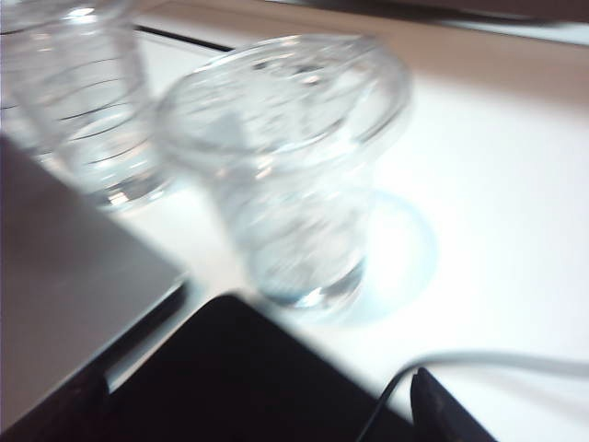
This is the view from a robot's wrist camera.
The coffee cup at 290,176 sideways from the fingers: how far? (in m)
0.004 right
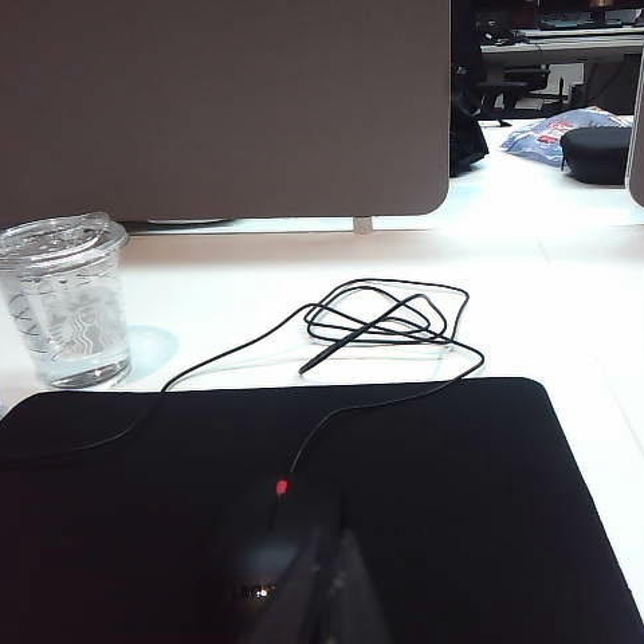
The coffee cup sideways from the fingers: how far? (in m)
0.214 left
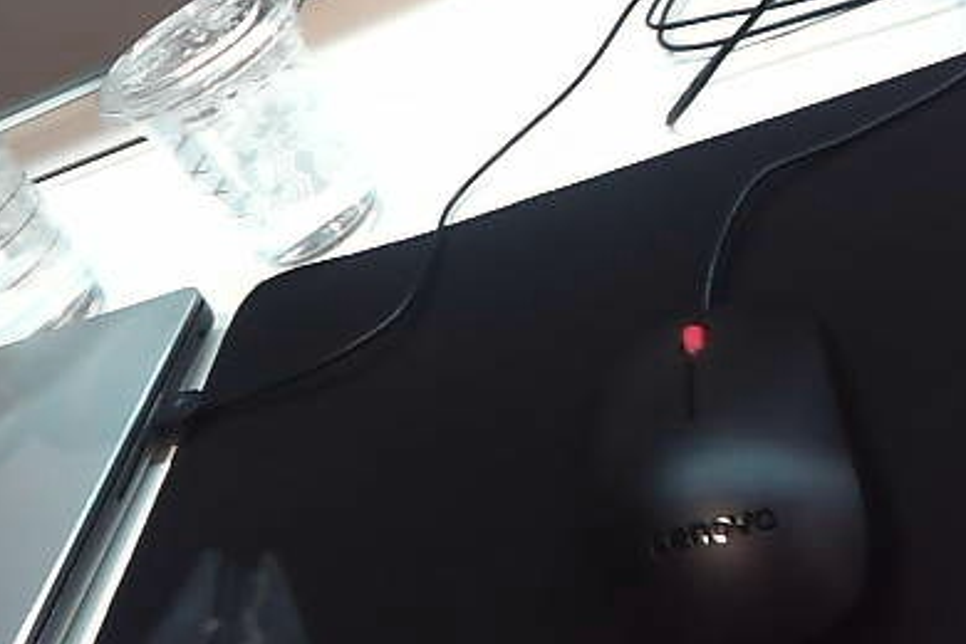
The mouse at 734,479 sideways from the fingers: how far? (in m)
0.089 right
